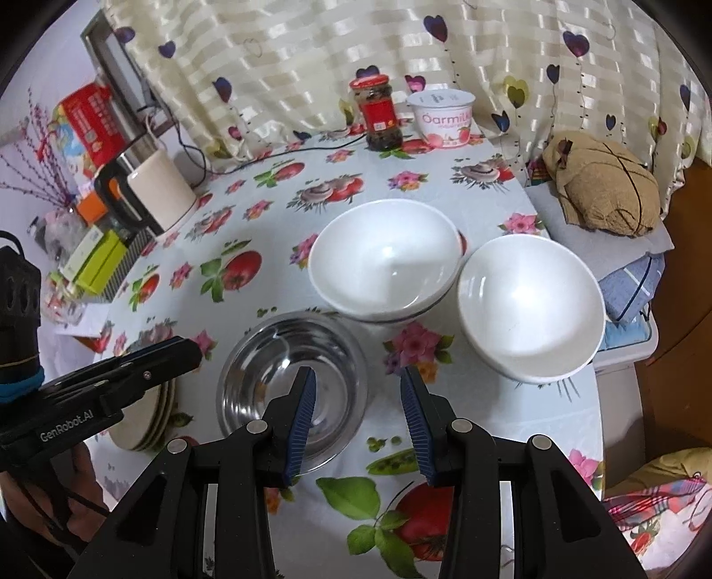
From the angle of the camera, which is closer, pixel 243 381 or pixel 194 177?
pixel 243 381

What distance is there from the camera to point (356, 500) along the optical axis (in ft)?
0.530

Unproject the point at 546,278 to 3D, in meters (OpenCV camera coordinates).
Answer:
(0.145, -0.018, 0.171)

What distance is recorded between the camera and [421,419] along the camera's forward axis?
82 mm

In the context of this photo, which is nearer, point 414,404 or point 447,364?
point 414,404

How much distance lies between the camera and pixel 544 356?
165 mm

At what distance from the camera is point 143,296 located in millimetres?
398

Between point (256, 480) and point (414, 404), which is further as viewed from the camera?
point (414, 404)

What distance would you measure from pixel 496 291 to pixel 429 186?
0.206m

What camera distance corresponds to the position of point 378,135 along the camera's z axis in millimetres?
396

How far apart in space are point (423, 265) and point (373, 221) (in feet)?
0.182

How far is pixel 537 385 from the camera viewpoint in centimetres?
16.9

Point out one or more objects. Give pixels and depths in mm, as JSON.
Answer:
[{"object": "single white bowl", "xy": [529, 307], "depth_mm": 185}, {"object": "steel bowl", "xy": [256, 378], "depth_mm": 216}]

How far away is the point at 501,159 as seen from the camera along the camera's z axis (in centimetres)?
32.1

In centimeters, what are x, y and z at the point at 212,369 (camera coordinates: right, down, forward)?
(-15.4, 7.2, 26.2)

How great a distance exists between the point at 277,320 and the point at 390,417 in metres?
0.118

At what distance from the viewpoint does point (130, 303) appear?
0.405 m

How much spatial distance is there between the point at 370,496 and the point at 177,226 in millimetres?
607
